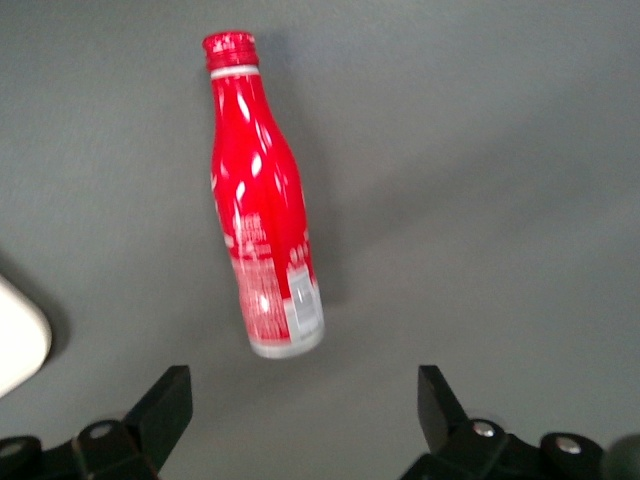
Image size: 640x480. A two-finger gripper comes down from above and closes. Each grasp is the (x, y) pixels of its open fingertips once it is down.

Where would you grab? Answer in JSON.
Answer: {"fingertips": [[202, 209], [320, 189]]}

